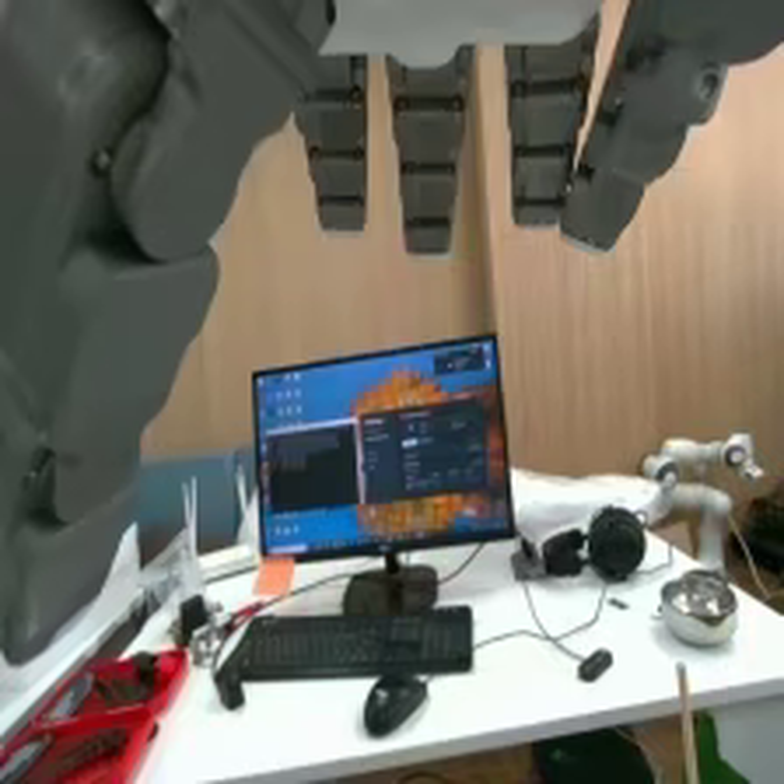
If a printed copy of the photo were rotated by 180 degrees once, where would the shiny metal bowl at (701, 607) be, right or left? left
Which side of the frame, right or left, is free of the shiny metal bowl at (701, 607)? left
